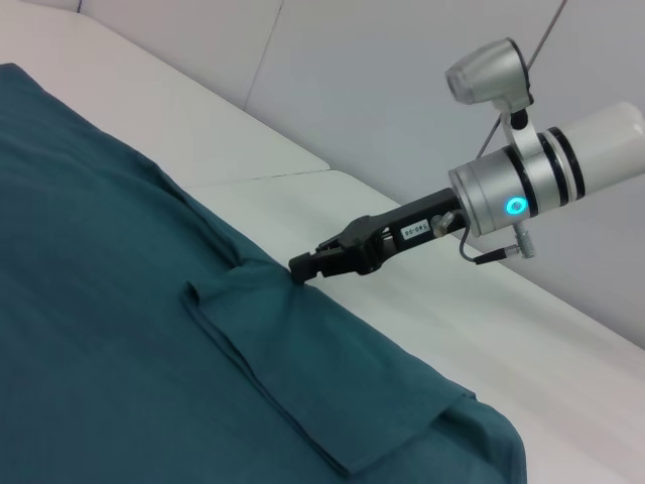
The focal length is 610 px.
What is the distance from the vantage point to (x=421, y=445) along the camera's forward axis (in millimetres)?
414

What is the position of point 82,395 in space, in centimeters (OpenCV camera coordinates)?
(-12.6, 8.1, 33.5)

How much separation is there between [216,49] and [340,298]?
64.2 centimetres

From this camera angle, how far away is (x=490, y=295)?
2.416ft

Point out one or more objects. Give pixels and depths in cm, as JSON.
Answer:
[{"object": "pale wall", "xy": [403, 81], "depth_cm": 89.6}]

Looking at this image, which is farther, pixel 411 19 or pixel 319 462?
pixel 411 19

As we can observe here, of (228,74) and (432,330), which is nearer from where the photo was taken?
(432,330)

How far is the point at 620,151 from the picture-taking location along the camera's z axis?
1.422 feet

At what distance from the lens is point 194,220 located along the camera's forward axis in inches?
22.21

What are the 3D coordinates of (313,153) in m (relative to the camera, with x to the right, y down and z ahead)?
(-0.003, -0.148, 0.990)

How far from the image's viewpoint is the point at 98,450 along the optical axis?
12.15 inches

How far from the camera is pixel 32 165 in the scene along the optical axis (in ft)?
1.784

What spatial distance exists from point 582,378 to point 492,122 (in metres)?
0.375

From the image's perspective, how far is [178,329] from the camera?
420mm

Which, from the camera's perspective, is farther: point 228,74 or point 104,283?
point 228,74

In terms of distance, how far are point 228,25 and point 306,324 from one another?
70.0cm

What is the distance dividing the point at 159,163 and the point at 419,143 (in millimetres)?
399

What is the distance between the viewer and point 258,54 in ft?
3.305
